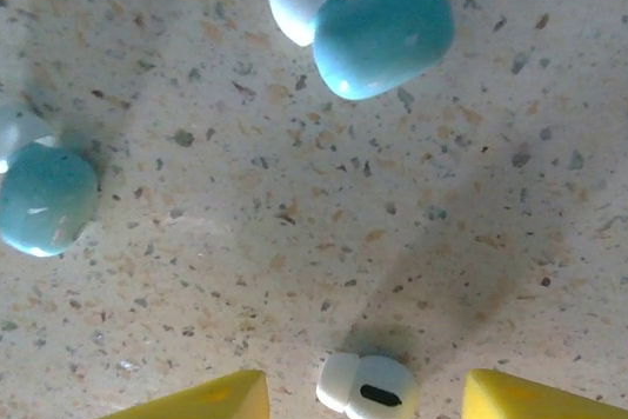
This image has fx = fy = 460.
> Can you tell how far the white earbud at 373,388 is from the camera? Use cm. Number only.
9.9
